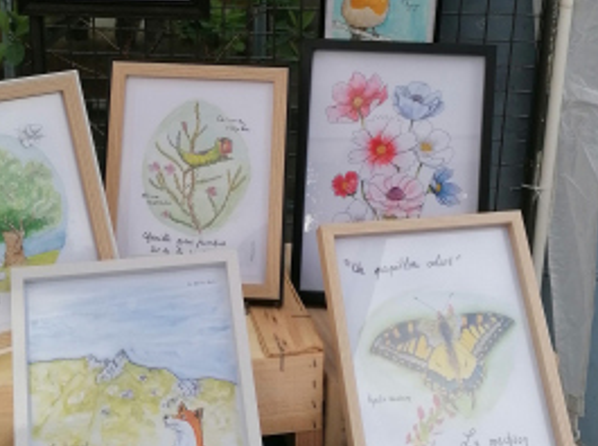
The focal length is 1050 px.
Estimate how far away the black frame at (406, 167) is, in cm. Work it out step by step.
Edge pixels: (319, 41), (319, 302)
Actual span ~ 31.4 cm
Span in pixels = 302 - 41 = 261 px
Depth = focal length * actual span / span in pixels = 1050 * 31.4 / 261 = 126.3 cm
